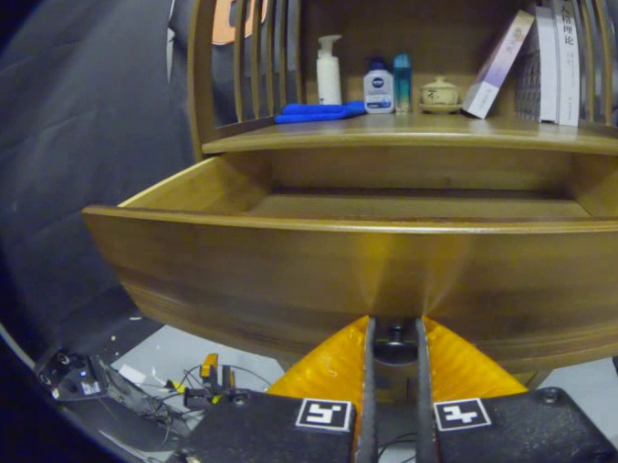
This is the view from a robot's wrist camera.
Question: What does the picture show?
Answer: A gripper with orange fingers is at the front of an open, empty wooden drawer, below a shelf holding bottles, a blue cloth, a small lidded pot and books.

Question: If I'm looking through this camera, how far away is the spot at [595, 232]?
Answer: 81 millimeters.

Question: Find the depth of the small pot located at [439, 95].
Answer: 424 millimeters.

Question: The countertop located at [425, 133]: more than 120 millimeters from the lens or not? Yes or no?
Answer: Yes.

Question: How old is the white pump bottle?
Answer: Can't tell from the photo

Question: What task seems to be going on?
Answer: Opening or closing a drawer

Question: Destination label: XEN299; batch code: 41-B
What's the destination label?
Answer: The destination label is XEN299.

